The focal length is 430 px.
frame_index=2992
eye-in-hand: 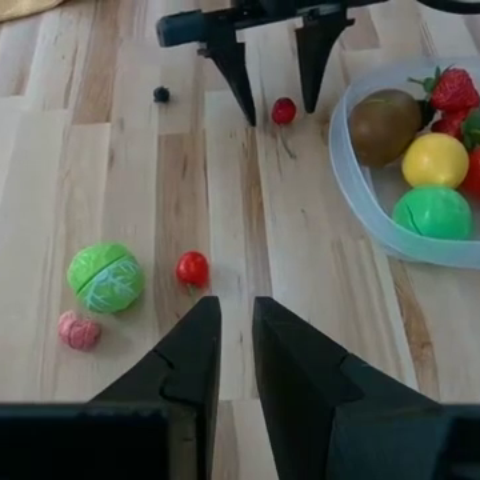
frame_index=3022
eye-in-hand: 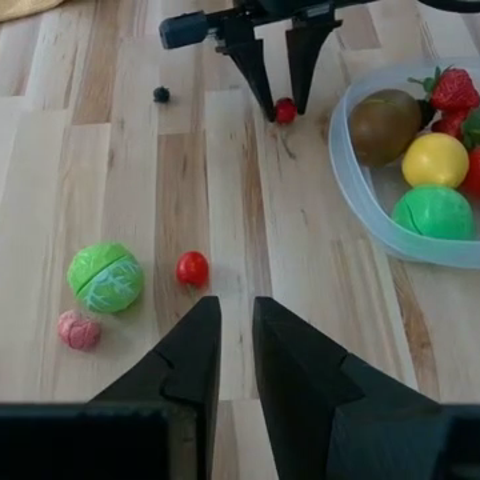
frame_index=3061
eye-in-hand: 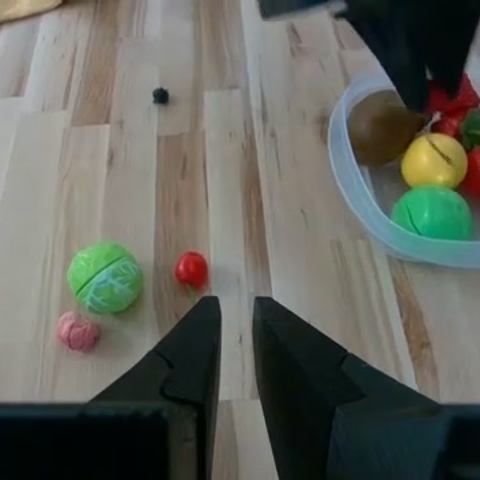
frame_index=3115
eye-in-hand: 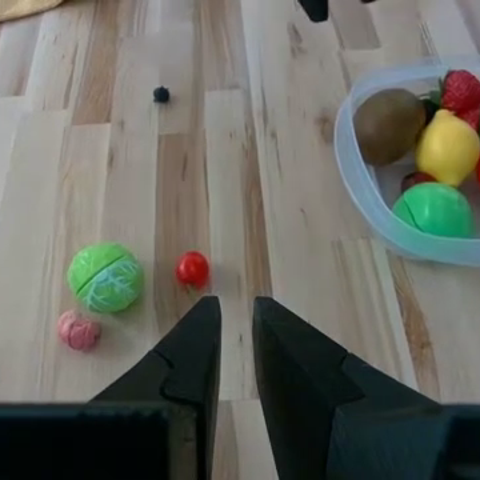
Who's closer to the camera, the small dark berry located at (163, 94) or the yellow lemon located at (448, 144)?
the yellow lemon
